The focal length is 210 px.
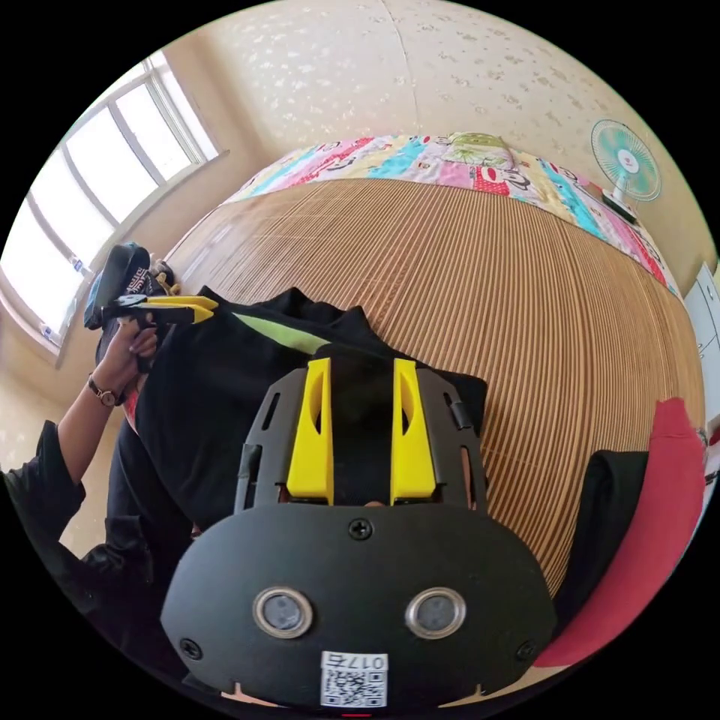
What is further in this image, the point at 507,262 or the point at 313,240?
the point at 313,240

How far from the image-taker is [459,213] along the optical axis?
387 millimetres

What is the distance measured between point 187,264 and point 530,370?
1.091m

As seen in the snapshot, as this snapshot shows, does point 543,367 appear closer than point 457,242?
Yes

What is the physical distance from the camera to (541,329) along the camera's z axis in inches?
9.43

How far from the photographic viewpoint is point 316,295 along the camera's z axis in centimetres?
35.5

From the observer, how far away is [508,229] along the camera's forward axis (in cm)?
33.3

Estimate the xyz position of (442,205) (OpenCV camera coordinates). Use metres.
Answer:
(0.209, -0.403, 0.405)

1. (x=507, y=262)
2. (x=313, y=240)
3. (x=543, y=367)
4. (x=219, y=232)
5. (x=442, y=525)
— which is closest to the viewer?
(x=442, y=525)

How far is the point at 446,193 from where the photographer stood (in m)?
0.430

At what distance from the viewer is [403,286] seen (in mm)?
322

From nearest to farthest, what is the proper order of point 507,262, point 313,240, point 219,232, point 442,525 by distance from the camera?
point 442,525, point 507,262, point 313,240, point 219,232

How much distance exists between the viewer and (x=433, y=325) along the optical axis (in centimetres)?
28.4

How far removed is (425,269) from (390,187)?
41.0 centimetres

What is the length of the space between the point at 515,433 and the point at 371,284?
12.10 inches

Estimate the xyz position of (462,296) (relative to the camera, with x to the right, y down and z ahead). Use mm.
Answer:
(163, -111, 293)

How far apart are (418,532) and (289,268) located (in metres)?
0.475

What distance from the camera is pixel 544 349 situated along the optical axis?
0.229 meters

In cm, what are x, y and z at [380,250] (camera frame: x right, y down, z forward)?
(4.4, -23.0, 37.3)

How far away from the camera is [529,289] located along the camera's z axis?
269 mm

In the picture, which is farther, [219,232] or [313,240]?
[219,232]

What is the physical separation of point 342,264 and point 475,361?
298mm

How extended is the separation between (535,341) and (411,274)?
22.5 centimetres
